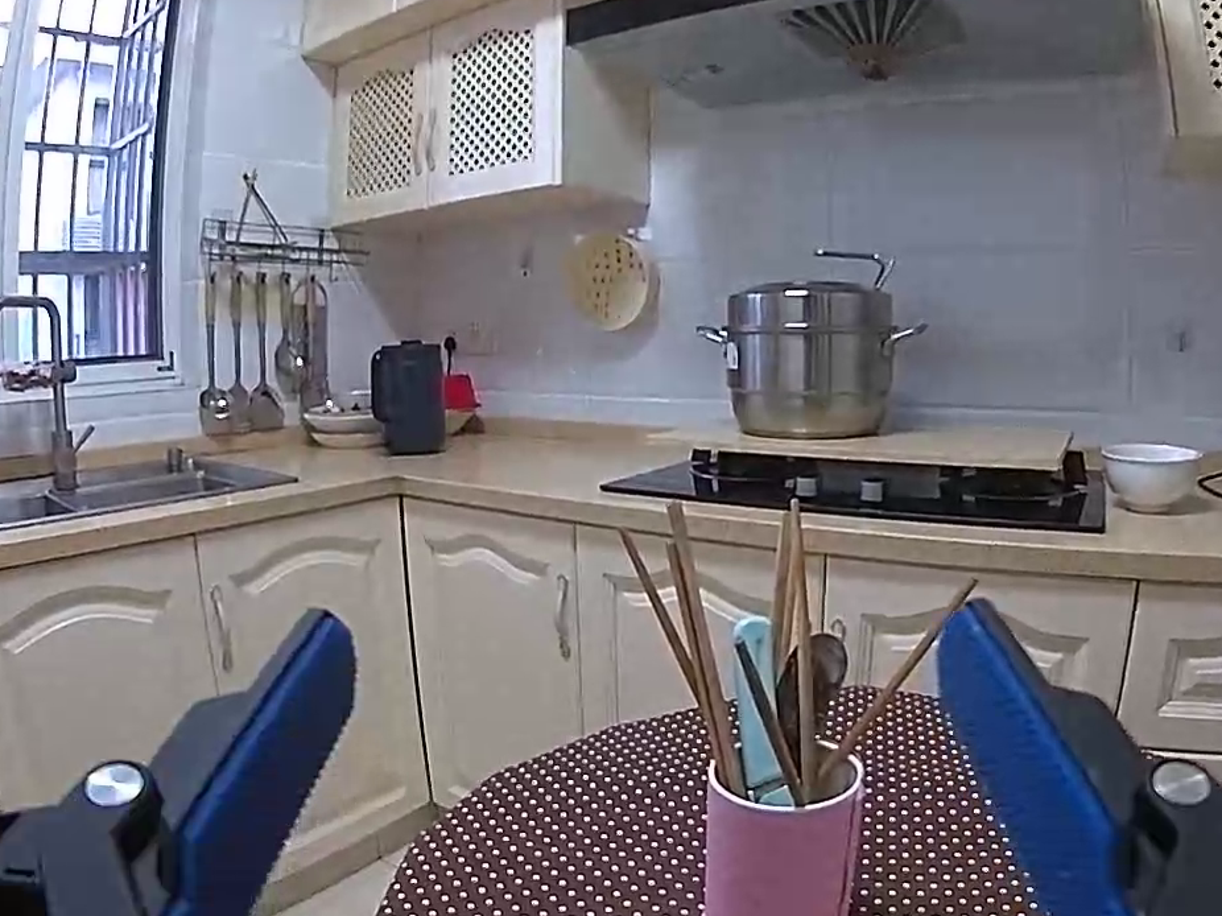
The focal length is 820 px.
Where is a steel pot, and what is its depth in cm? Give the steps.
Location: (808, 350)
Edges: (732, 400), (892, 319)
Size in the image = sqrt((892 - 732)^2 + (400 - 319)^2) = 179 px
Real size: about 29.0 cm
Depth = focal length * real size / size in the image = 820 * 29.0 / 179 = 132.8 cm
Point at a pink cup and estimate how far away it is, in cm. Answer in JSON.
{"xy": [779, 867], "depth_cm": 34.9}
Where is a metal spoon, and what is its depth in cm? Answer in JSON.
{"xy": [214, 409], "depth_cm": 164.7}
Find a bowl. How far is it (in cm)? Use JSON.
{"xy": [1152, 474], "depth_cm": 93.6}
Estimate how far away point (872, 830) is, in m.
0.478
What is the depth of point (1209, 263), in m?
1.175
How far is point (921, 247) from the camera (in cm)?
147.9
